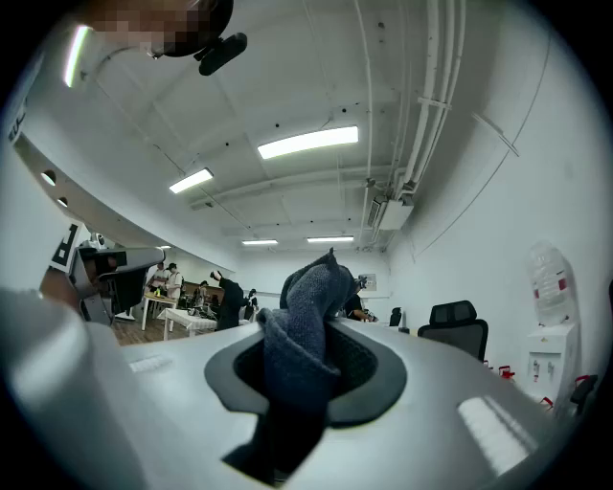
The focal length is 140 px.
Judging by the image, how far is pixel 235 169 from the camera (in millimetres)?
2726

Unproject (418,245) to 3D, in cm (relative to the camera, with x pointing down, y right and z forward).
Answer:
(2.5, 232.5, 254.9)

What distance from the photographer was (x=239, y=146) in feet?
7.363

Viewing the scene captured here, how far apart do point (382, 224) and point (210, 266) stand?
22.393 feet

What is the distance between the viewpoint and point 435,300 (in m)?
1.852

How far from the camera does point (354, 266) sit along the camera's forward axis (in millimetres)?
4863

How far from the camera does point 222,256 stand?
4.949 m

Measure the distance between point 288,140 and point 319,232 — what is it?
331.0 centimetres

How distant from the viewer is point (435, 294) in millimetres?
1875

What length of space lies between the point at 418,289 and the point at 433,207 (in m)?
1.691

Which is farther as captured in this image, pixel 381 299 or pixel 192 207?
pixel 381 299

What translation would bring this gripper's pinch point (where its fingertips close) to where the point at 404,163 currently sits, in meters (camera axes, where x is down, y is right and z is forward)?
(-1.458, 1.712, 1.903)

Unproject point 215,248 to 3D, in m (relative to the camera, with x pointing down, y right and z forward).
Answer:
(0.146, -3.205, 4.642)

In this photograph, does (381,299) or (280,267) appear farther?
(280,267)

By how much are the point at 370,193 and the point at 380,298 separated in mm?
3411

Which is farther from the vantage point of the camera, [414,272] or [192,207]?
[192,207]

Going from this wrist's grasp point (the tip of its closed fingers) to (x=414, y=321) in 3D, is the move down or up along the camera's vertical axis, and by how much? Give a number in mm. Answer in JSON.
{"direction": "down", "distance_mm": 1622}

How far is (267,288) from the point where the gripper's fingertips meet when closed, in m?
5.633

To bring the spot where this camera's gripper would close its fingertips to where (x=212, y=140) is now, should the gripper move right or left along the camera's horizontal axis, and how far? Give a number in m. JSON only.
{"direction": "left", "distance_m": 1.746}

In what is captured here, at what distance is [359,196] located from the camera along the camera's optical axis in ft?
10.242

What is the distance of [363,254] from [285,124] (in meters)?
4.469

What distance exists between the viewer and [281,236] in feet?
16.694

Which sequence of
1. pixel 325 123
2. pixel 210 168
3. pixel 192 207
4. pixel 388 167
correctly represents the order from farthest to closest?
pixel 192 207 > pixel 210 168 > pixel 388 167 > pixel 325 123

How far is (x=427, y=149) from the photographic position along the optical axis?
1209mm

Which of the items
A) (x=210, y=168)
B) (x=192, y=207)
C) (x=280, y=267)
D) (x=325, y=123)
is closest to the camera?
(x=325, y=123)

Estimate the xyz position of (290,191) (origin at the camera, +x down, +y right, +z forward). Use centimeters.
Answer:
(-120.7, -35.2, 318.8)

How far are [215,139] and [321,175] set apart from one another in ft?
7.142
